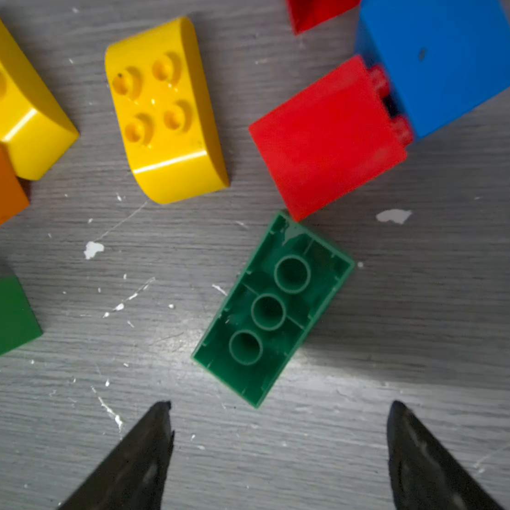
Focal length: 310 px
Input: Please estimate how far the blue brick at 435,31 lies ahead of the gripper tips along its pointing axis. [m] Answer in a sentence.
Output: Looking down the gripper's axis, the fingertips are behind the blue brick at 435,31 by 0.036 m.
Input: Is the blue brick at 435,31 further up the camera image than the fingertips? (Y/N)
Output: Y.
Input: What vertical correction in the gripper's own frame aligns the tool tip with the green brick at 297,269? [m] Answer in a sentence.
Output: In the tool frame, the vertical correction needed to align with the green brick at 297,269 is 0.029 m up.
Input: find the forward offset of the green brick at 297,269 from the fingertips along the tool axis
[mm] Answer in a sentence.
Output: The green brick at 297,269 lies ahead of the gripper tips, along the gripper axis, by 34 mm.
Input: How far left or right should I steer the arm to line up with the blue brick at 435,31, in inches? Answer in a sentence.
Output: Centering the tool tip on the blue brick at 435,31 calls for a sideways translation of 1.6 in right.
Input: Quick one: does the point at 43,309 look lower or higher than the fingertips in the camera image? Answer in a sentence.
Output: The point at 43,309 is higher in the camera image.
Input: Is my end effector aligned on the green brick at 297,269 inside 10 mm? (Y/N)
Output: N
